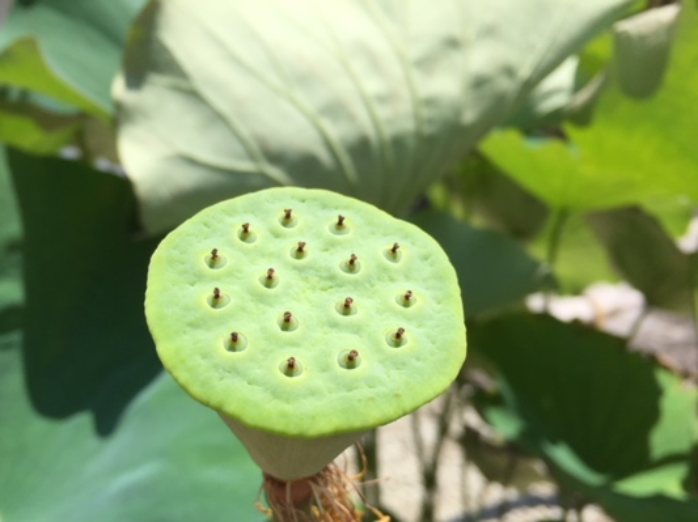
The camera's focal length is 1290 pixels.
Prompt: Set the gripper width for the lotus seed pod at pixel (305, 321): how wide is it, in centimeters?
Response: 8.7

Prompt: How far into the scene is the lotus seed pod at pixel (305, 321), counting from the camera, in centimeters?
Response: 34.9

